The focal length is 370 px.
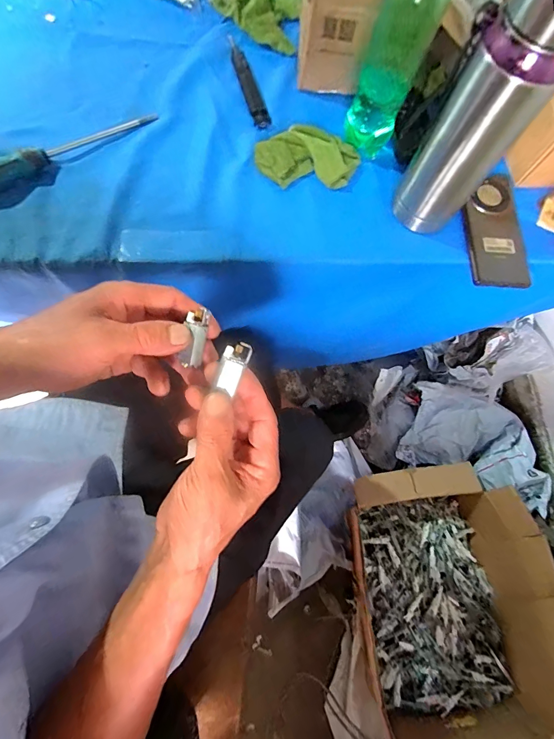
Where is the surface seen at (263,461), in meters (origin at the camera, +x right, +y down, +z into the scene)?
(-0.011, 0.071, 0.283)

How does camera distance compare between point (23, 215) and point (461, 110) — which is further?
point (23, 215)

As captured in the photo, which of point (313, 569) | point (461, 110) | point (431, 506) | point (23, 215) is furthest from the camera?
point (431, 506)

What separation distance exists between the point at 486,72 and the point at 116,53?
470 millimetres

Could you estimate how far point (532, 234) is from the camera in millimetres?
488

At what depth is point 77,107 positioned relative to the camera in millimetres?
471

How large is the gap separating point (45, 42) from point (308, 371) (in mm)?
822

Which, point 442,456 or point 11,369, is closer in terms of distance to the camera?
point 11,369

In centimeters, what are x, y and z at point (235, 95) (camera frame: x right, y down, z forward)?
(-5.5, -36.1, 48.6)

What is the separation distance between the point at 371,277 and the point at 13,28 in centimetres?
58.8

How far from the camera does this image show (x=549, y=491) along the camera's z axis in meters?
0.76

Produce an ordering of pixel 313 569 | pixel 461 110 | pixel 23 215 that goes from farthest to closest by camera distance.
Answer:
pixel 313 569, pixel 23 215, pixel 461 110

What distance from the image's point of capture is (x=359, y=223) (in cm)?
45.6

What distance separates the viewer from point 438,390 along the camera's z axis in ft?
2.94

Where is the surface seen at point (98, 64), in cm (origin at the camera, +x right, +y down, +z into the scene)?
(-23.9, -40.7, 49.4)

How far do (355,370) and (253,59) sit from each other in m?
0.73

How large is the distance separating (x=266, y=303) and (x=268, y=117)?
239 mm

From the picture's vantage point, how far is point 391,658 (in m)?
0.79

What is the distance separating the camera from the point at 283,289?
19.03 inches

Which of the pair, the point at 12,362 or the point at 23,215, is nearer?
the point at 12,362

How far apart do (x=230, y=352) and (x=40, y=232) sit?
29.8 cm

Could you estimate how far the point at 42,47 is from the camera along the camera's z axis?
1.624 ft

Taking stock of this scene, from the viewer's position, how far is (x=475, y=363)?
80.3cm
